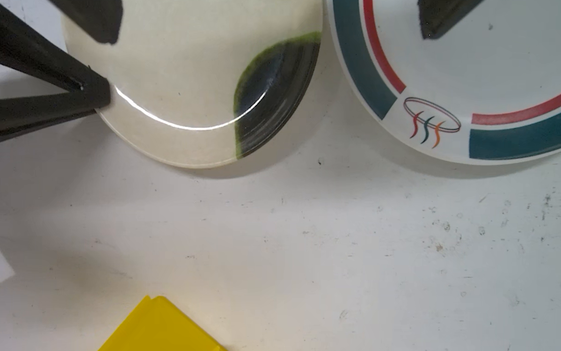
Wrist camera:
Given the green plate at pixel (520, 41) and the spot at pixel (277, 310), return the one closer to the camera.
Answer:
green plate at pixel (520, 41)
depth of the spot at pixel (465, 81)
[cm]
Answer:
18.4
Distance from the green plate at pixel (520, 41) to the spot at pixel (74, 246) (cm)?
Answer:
32.3
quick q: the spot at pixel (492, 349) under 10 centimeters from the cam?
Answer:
no
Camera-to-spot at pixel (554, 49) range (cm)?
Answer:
17.6
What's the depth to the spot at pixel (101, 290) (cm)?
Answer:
24.5
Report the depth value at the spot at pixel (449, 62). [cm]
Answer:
18.3
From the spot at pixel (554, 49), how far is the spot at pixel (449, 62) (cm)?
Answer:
5.1
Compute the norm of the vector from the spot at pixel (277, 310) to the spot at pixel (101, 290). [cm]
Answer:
14.8
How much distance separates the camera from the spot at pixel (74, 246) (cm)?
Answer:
23.8
